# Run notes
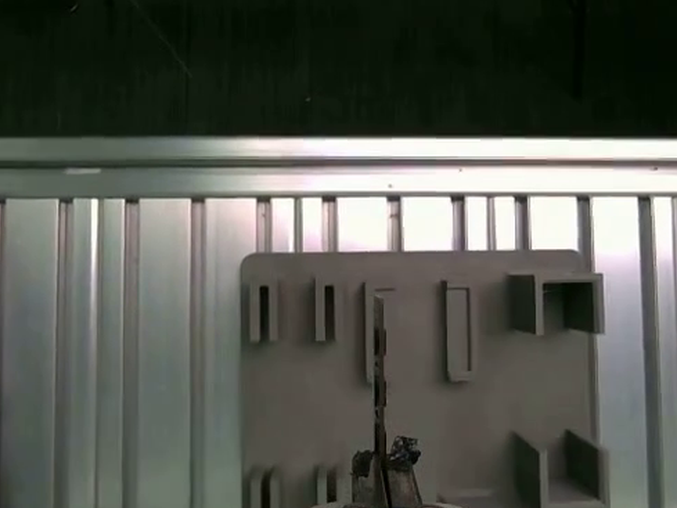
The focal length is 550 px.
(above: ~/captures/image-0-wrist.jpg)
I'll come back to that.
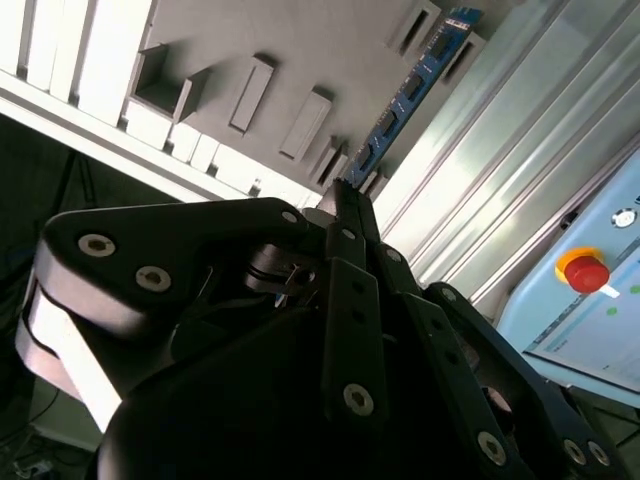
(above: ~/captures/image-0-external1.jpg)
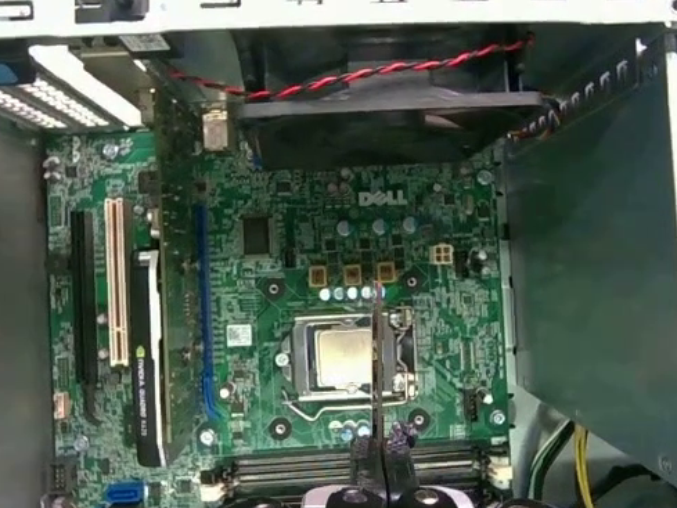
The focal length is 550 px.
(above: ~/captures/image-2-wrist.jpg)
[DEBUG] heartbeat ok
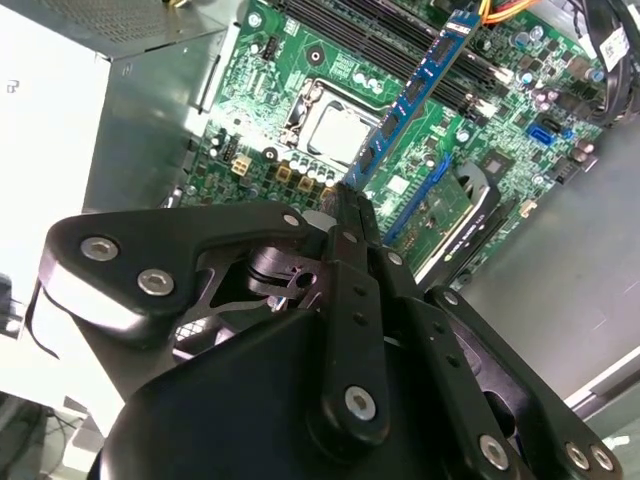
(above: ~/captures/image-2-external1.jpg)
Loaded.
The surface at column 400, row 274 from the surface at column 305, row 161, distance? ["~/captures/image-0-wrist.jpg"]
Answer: Roughly 9.0 cm
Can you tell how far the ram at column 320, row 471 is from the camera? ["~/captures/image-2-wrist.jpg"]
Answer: Roughly 29.4 cm
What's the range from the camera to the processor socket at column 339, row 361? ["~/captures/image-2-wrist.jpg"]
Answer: Roughly 29.2 cm
